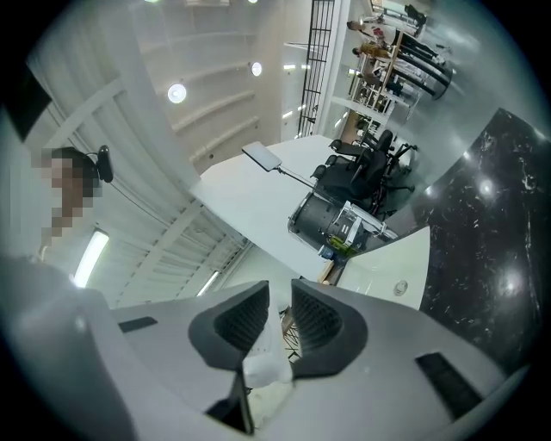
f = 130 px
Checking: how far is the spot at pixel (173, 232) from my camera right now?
1.83 m

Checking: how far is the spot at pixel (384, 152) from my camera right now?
1.32 m

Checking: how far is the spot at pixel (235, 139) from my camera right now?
6.10 m

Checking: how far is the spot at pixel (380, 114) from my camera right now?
3.20 m

